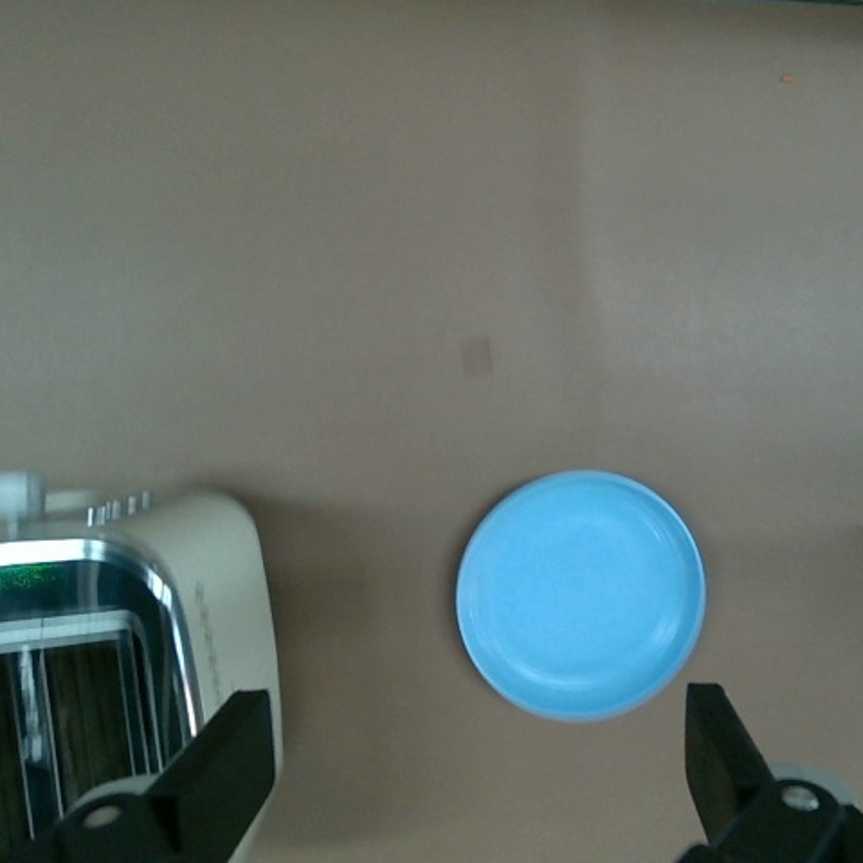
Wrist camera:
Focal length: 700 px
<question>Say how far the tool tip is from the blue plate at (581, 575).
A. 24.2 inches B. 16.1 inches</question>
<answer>B</answer>
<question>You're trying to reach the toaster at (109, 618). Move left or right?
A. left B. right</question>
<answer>A</answer>
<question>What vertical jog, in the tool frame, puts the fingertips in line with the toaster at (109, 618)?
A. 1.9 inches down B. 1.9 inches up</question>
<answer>A</answer>
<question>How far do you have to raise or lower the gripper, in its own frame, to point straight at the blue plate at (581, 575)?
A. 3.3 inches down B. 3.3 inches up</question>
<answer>A</answer>
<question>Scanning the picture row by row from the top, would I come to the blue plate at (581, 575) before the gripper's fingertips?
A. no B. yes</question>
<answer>B</answer>
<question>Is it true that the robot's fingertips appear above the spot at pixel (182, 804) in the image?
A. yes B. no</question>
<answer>A</answer>
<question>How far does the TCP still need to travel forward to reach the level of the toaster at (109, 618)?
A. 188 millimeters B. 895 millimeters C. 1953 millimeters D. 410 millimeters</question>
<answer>A</answer>
